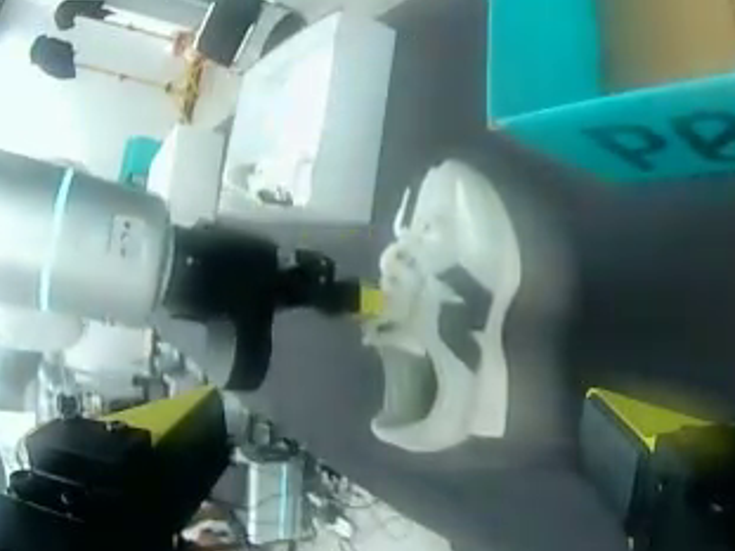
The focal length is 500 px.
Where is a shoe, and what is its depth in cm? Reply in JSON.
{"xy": [450, 268], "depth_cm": 45.4}
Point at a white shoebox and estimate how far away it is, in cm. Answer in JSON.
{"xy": [334, 114], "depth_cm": 64.0}
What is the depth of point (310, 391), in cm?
73.7
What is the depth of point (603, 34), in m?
0.421
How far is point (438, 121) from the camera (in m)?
0.604
